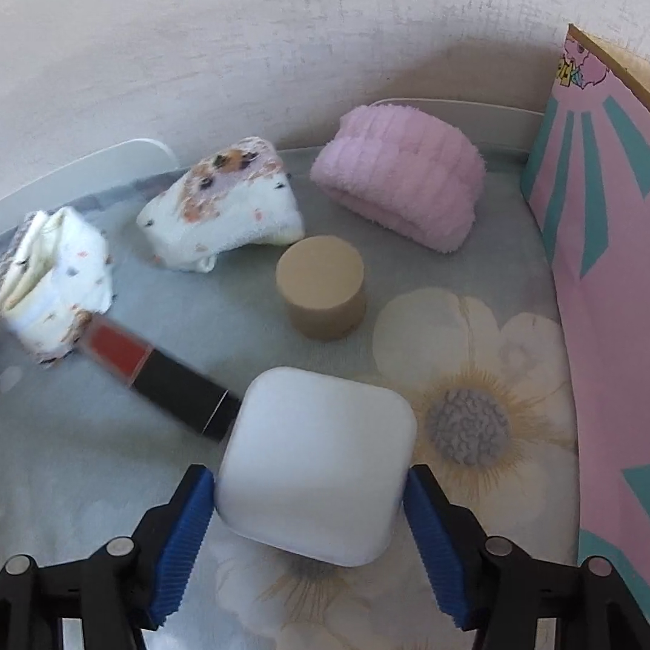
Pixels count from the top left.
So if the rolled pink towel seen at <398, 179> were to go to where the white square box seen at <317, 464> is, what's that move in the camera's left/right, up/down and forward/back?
1.4 in left, 4.4 in down and 0.9 in back
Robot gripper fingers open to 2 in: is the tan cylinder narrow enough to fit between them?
yes
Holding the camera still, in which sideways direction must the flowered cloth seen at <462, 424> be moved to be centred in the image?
left
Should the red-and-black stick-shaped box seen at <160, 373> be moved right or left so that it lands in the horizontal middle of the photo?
right
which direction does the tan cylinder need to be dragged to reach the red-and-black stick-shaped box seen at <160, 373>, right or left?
left
